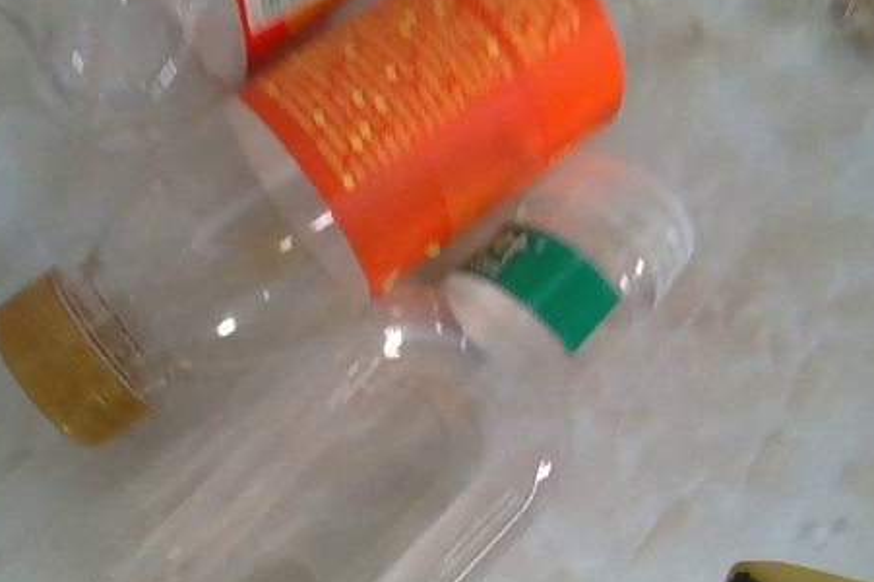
> If a flashlight at the gold cap near (57, 359) were aimed straight at the labelled bottle near (361, 499), which way across the photo would its beam point, left or right?
Right.
> A bar sliding in from the left side of the image would reach which one last, the labelled bottle near (361, 499) or the gold cap near (57, 359)?
The labelled bottle.
